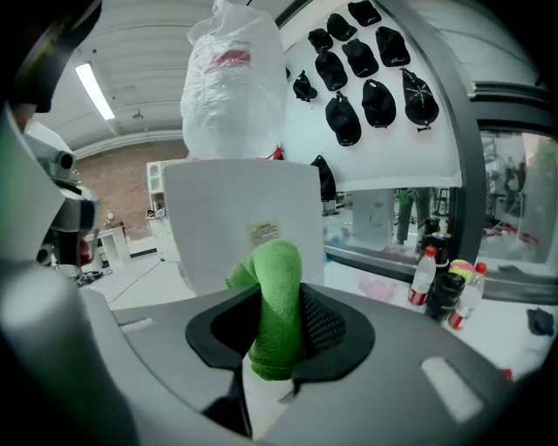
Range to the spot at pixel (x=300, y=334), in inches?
Approximately 3.3in.
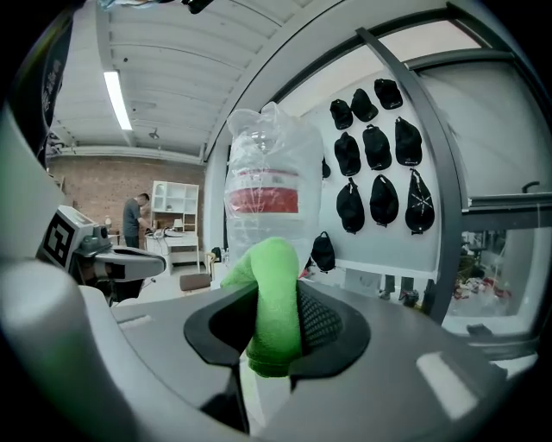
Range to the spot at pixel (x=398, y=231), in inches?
Approximately 19.2in.
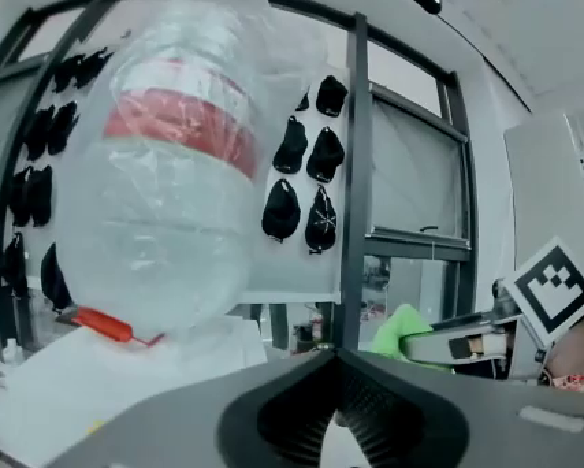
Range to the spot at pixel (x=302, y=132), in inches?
Approximately 32.5in.
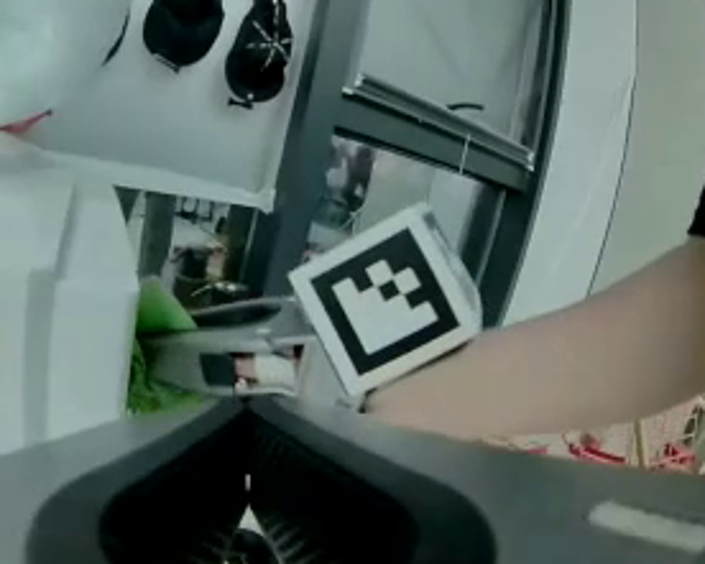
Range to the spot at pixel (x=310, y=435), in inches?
Approximately 3.6in.
